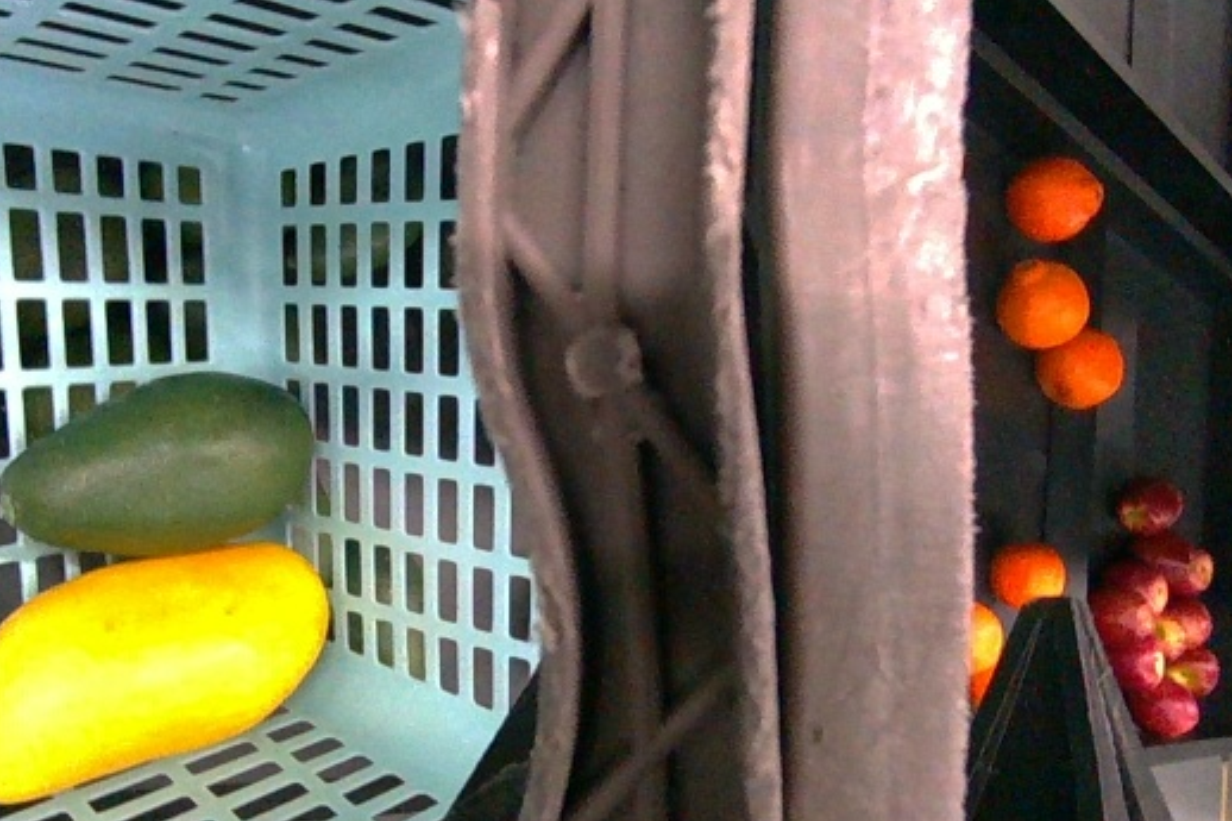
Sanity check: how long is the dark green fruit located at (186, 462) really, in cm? about 9.3 cm
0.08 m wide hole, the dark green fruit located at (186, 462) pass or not yep
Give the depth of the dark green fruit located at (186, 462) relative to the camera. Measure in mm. about 284 mm
